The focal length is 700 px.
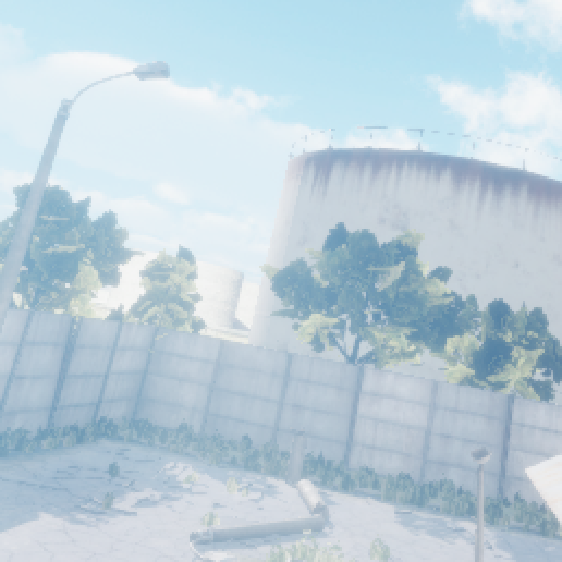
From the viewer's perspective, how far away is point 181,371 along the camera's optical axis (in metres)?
30.4

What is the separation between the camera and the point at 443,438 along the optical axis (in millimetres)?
27652

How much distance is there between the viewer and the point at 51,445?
23.1m

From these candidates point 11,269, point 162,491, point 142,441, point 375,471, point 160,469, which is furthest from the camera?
point 375,471

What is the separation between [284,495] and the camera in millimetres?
22263

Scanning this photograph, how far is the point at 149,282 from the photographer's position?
32.0m

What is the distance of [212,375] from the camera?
3004 cm

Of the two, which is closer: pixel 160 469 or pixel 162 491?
pixel 162 491

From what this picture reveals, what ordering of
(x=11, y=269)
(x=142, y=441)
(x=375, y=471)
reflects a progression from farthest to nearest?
(x=375, y=471), (x=142, y=441), (x=11, y=269)

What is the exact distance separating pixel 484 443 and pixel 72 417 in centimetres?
1464

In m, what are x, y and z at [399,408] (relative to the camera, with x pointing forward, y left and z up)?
(28.13, -4.77, -4.64)

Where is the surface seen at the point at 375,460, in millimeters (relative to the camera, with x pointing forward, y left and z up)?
(28179, -3820, -6475)

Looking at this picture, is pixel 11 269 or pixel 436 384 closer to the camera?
pixel 11 269

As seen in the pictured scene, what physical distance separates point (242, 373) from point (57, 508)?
12807mm

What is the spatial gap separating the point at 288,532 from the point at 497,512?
30.4 feet

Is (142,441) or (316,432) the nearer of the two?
(142,441)

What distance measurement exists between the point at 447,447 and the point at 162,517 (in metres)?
13.2

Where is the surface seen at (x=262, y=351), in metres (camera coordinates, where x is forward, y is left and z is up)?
(29.49, 0.51, -2.53)

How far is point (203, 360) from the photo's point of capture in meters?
30.2

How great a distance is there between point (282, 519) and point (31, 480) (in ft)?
20.3

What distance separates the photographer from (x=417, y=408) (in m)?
28.0

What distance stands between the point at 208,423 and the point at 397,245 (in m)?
10.7

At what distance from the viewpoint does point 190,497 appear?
20206mm
